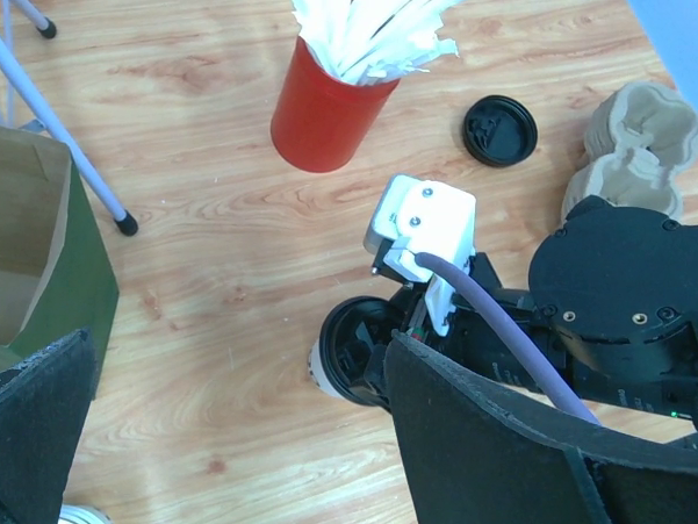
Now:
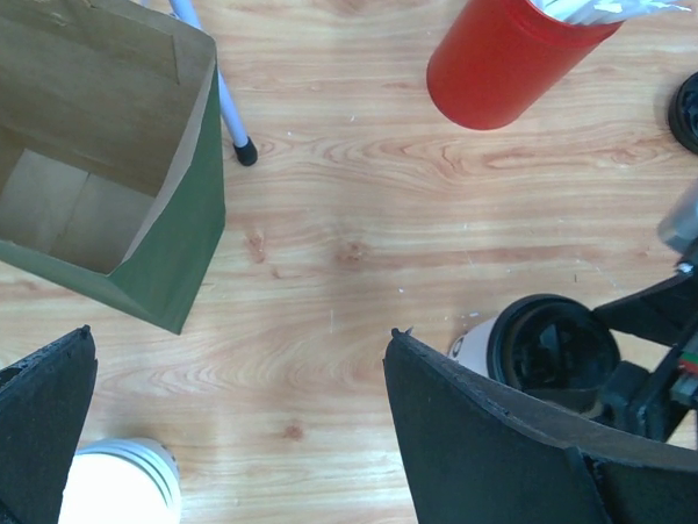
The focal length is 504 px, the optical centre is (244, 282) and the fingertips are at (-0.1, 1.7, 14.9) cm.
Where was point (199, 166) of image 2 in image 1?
[74, 244]
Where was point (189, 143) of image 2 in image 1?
[61, 226]
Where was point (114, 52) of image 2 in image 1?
out of view
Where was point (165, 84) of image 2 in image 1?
[36, 182]
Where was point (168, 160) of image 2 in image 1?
[49, 243]
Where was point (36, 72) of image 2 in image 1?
out of view
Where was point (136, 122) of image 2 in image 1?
[17, 216]
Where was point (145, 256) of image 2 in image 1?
[41, 325]
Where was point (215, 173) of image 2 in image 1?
[95, 247]
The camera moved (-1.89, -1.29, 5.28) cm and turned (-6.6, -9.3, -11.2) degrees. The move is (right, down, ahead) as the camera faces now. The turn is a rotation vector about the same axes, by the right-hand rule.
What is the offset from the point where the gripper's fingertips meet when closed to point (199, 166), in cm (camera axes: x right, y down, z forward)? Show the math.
Same point in image 1: (74, 244)
Lens distortion: small
Corrected for the turn = (74, 244) rotated by (6.6, 9.3, 11.2) degrees = (174, 164)
Shift in x = 174 − 199 = -25 px
Pixels from centre = 174 − 244 = -70 px
Depth = (focal length × move right − pixels from centre × move ahead) ÷ shift = (504 × (-1.89) − (-70) × 5.28) ÷ (-25) = (-952.56 − (-369.6)) ÷ (-25) = -582.96 ÷ (-25) = 23.3 cm
Right of the camera = (x − centre x) × depth ÷ focal length = (199 − 244) × 23.3 ÷ 504 = -2.1 cm
Down from the camera = (y − centre y) × depth ÷ focal length = (166 − 282) × 23.3 ÷ 504 = -5.4 cm
Offset = (right, down, depth) − fingertips = (-2.1, -5.4, 23.3) − (-0.1, 1.7, 14.9) = (-2.0, -7.1, 8.4) cm
If I closed now, would that point be between the fingertips? no
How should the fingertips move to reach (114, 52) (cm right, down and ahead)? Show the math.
Same point in image 1: out of view, so can't triangulate
Depth ≈ 25.4 cm
Right of the camera = (x − centre x) × depth ÷ focal length = (114 − 244) × 25.4 ÷ 504 = -6.6 cm
Down from the camera = (y − centre y) × depth ÷ focal length = (52 − 282) × 25.4 ÷ 504 = -11.6 cm
Offset = (right, down, depth) − fingertips = (-6.6, -11.6, 25.4) − (-0.1, 1.7, 14.9) = (-6.5, -13.3, 10.5) cm
If I closed now, would that point be between the fingertips? no
